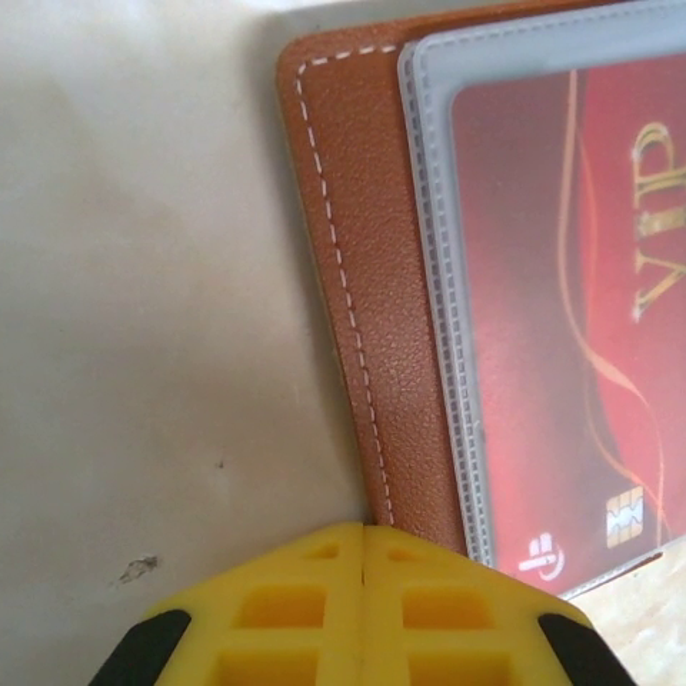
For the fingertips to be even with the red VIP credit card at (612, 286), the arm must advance 1.2cm.
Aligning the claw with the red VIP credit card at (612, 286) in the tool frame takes 3.8cm right and 4.3cm up.
